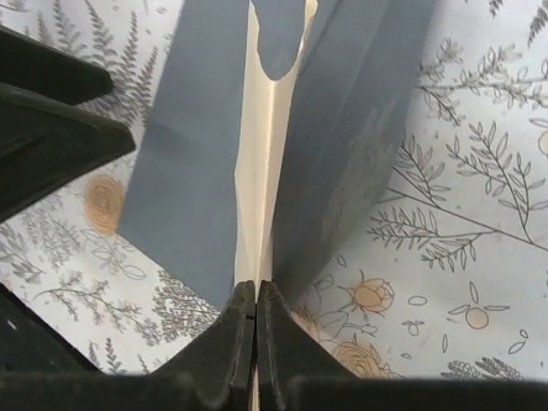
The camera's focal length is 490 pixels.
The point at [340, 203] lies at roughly 234 millimetres from the camera.
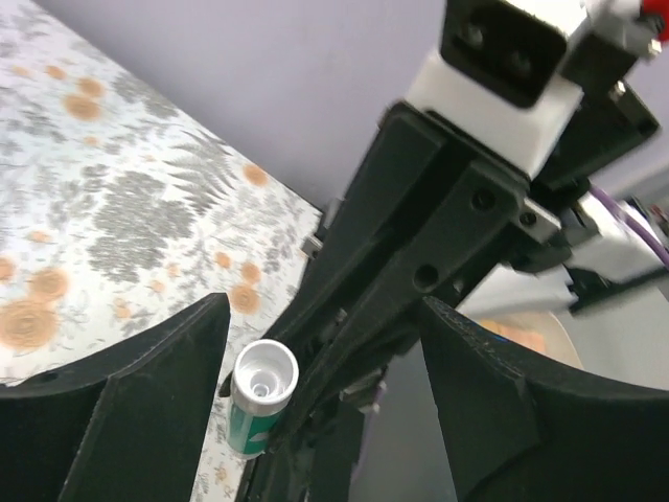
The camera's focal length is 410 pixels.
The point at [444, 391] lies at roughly 116 millimetres from the camera.
